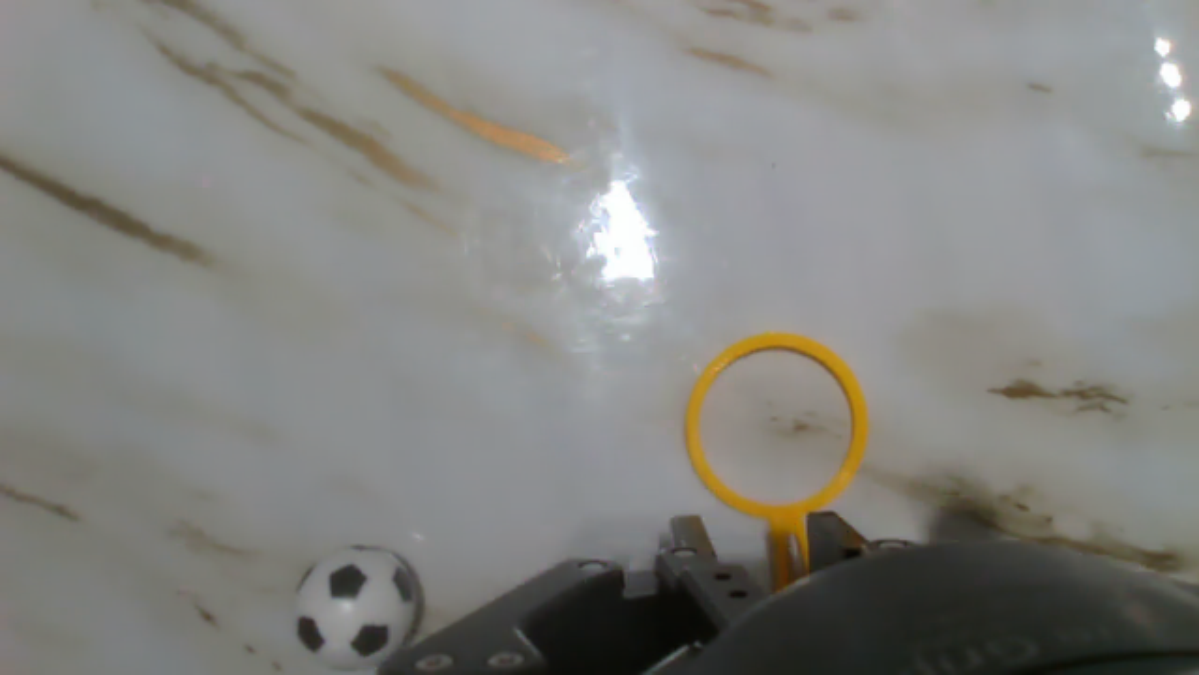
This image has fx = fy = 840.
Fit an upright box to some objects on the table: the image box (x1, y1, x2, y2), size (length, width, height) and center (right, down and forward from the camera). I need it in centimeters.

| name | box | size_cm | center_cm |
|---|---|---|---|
| black and white ball | [296, 546, 423, 669] | [3.2, 3.2, 3.4] | [-7.0, 7.9, 25.8] |

